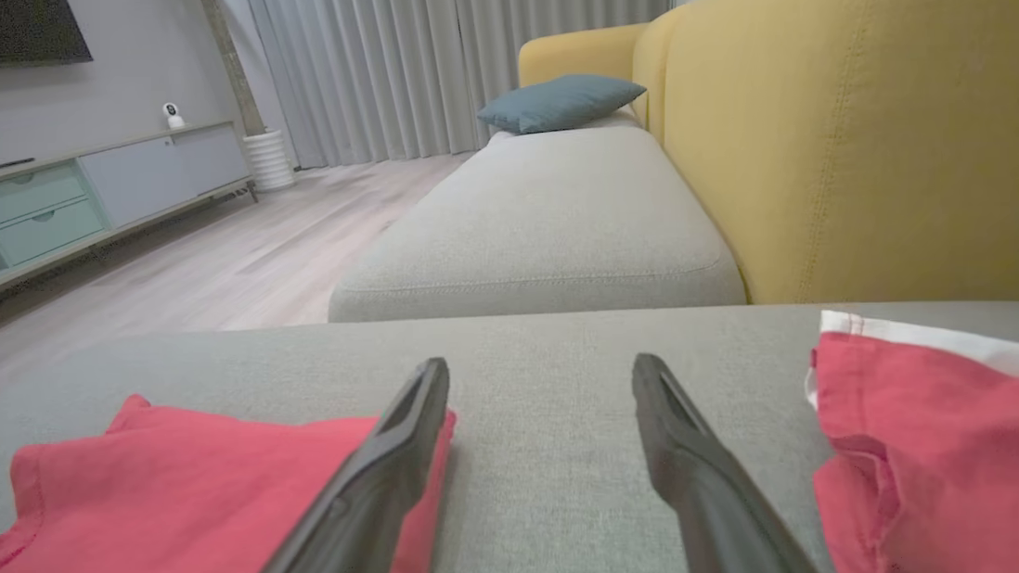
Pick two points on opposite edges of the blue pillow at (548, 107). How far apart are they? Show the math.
Real span ~ 52.4 cm
Opposite edges: (490, 124), (633, 83)
Apparent span = sqrt((633 - 490)**2 + (124 - 83)**2) = 149 px
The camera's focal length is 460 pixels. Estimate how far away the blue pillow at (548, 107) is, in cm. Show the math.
Depth = focal length * real span / apparent span = 460 * 52.4 / 149 = 161.8 cm
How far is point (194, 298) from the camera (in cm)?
157.7
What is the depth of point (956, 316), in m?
0.34
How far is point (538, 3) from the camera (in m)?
3.07
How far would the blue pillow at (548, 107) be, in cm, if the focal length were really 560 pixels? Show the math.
Depth = focal length * real span / apparent span = 560 * 52.4 / 149 = 196.9 cm
